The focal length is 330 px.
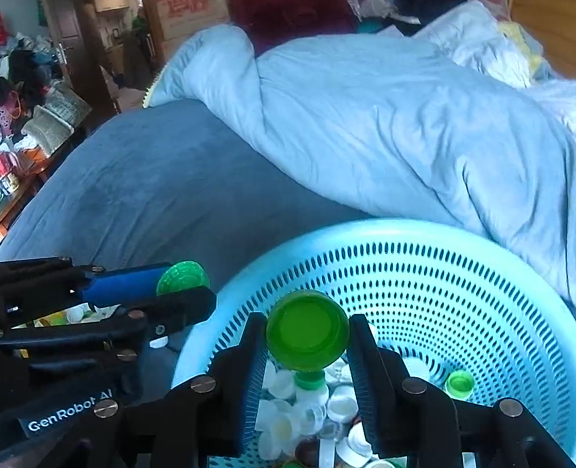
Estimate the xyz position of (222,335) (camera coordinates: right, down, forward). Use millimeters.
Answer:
(-61, 93, 288)

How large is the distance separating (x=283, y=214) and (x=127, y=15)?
15.372 ft

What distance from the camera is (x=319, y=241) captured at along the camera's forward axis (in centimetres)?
33.5

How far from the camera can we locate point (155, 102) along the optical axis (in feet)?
4.02

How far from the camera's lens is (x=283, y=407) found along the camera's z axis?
28.0 cm

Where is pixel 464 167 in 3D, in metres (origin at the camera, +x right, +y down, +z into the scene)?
(0.244, -0.094, 0.402)

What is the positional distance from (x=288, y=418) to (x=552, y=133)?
57.3cm

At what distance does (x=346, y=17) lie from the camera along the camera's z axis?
1382mm

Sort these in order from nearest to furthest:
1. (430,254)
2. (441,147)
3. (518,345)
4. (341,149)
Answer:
(518,345) → (430,254) → (441,147) → (341,149)

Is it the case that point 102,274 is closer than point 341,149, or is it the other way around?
point 102,274

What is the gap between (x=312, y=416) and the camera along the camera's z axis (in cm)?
26.1

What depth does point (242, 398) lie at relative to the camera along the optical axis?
0.251 ft

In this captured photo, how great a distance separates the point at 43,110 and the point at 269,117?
64.32 inches

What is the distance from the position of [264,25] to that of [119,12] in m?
3.60

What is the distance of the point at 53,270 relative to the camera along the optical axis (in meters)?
0.15

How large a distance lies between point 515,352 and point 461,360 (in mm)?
66

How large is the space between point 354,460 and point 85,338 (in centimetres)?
23.4

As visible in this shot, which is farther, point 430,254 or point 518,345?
point 430,254

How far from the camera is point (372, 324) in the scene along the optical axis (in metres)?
0.36

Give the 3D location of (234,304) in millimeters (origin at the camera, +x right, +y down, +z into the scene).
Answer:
(-51, 66, 299)

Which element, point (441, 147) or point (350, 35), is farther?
point (350, 35)

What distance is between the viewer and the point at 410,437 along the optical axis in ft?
0.20

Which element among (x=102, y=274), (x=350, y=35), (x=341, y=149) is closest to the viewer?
(x=102, y=274)
